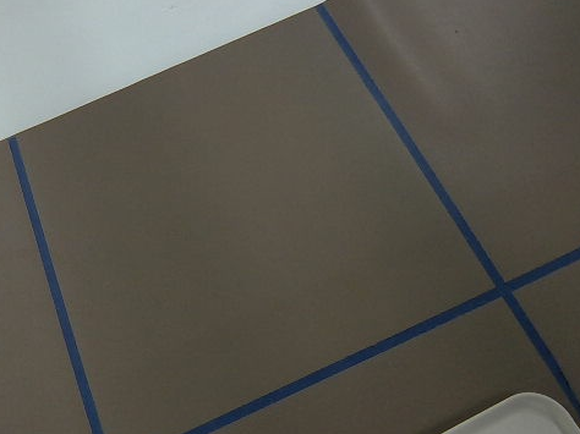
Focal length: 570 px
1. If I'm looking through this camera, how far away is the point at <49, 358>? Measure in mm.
545 mm
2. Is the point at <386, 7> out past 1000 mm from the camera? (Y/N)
N
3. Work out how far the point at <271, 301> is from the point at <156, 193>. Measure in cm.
17.6 cm
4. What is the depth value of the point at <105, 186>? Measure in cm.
61.9 cm
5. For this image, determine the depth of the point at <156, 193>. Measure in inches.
24.0 in
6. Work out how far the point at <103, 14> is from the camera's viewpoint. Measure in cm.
85.8 cm
